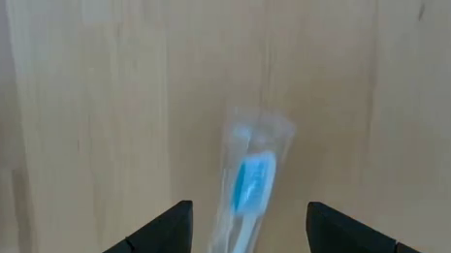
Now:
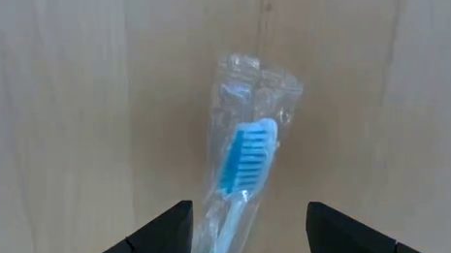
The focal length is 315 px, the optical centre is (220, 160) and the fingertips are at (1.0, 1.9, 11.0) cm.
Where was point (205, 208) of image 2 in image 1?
[220, 223]
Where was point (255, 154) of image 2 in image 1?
[257, 180]
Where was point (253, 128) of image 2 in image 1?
[255, 160]
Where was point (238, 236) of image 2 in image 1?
[248, 246]
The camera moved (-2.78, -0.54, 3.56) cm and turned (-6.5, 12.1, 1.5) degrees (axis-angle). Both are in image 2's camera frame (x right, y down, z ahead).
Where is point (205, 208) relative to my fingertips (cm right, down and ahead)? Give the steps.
Match in image 1: (220, 223)
Lens distortion: small
With the camera's turn undone = (220, 223) rotated by (6.5, -12.1, -1.5) degrees = (154, 188)
Shift in x = 154 − 205 = -51 px
Pixels from centre = 154 − 220 = -66 px
Depth = (focal length × move right − pixels from centre × move ahead) / shift = (315 × (-2.78) − (-66) × 3.56) / (-51) = (-875.7 − (-234.96)) / (-51) = -640.74 / (-51) = 12.6 cm
Right of the camera = (x − centre x) × depth / focal length = (205 − 220) × 12.6 / 315 = -0.6 cm
Down from the camera = (y − centre y) × depth / focal length = (208 − 160) × 12.6 / 315 = 1.9 cm
From the fingertips = (right, down, depth) − fingertips = (-0.6, 1.9, 12.6) − (1.0, 1.9, 11.0) = (-1.6, 0.0, 1.6) cm
Is that point where the fingertips would close? no
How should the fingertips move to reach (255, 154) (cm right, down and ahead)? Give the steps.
Match in image 1: (257, 180)
Lens distortion: small
With the camera's turn undone = (257, 180) rotated by (6.5, -12.1, -1.5) degrees = (190, 144)
Shift in x = 190 − 255 = -65 px
Pixels from centre = 190 − 220 = -30 px
Depth = (focal length × move right − pixels from centre × move ahead) / shift = (315 × (-2.78) − (-30) × 3.56) / (-65) = (-875.7 − (-106.8)) / (-65) = -768.9 / (-65) = 11.8 cm
Right of the camera = (x − centre x) × depth / focal length = (255 − 220) × 11.8 / 315 = 1.3 cm
Down from the camera = (y − centre y) × depth / focal length = (154 − 160) × 11.8 / 315 = -0.2 cm
From the fingertips = (right, down, depth) − fingertips = (1.3, -0.2, 11.8) − (1.0, 1.9, 11.0) = (0.3, -2.1, 0.8) cm
Is that point where the fingertips would close? no
